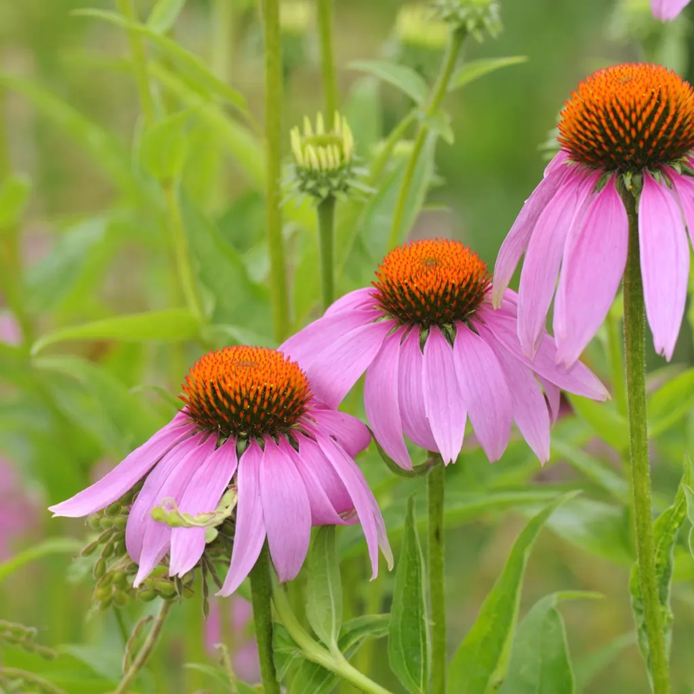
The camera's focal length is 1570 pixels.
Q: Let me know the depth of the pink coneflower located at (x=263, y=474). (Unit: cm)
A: 33.5
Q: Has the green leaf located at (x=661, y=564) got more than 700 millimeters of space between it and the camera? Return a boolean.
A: False
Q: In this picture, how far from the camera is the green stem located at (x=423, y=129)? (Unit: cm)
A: 44.5
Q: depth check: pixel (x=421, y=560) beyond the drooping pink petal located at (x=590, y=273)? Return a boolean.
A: True
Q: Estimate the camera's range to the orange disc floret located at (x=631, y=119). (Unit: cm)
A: 32.7
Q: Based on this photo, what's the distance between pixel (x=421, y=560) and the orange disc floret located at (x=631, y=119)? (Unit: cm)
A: 11.3
